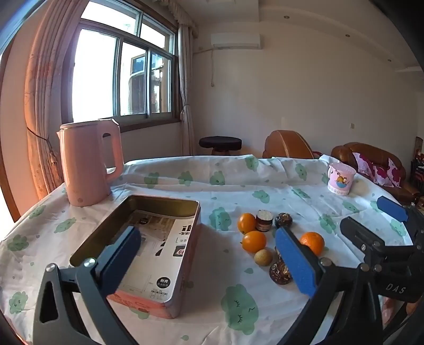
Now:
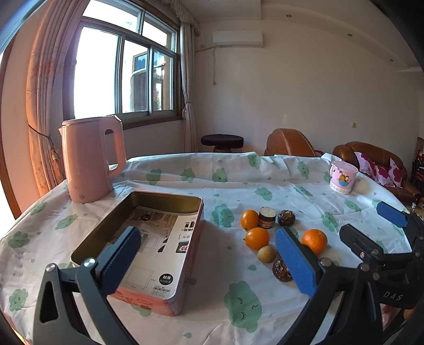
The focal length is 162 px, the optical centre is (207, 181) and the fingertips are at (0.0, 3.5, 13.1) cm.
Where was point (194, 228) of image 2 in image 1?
[191, 231]
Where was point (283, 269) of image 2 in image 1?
[279, 272]
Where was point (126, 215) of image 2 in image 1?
[124, 219]
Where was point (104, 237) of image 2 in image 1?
[102, 241]
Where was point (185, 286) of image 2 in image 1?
[182, 289]
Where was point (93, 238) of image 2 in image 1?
[91, 241]
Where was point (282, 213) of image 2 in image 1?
[279, 216]
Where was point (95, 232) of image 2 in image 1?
[93, 236]
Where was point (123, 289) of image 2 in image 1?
[122, 292]
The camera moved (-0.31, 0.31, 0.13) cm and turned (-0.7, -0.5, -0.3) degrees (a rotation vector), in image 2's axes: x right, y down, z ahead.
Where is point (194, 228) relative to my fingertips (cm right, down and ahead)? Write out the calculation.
Same point in image 1: (191, 231)
Lens distortion: small
With the camera's turn undone = (191, 231) rotated by (0.7, 0.5, 0.3) degrees = (192, 229)
Parallax in x = 192 − 194 = -2 px, too small to triangulate
Depth ≈ 21.7 cm
Right of the camera = (x − centre x) × depth ÷ focal length = (194 − 207) × 21.7 ÷ 162 = -1.7 cm
Down from the camera = (y − centre y) × depth ÷ focal length = (228 − 181) × 21.7 ÷ 162 = 6.3 cm
From the fingertips = (right, down, depth) − fingertips = (-1.7, 6.3, 21.7) − (0.0, 3.5, 13.1) = (-1.7, 2.8, 8.6) cm
Is that point where the fingertips would close? no
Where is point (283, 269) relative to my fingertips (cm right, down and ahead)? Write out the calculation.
Same point in image 1: (279, 272)
Lens distortion: too large to triangulate
Depth ≈ 17.1 cm
Right of the camera ≈ 9.8 cm
Down from the camera ≈ 11.4 cm
From the fingertips = (right, down, depth) − fingertips = (9.8, 11.4, 17.1) − (0.0, 3.5, 13.1) = (9.8, 7.9, 4.0) cm
Is that point where the fingertips would close? no
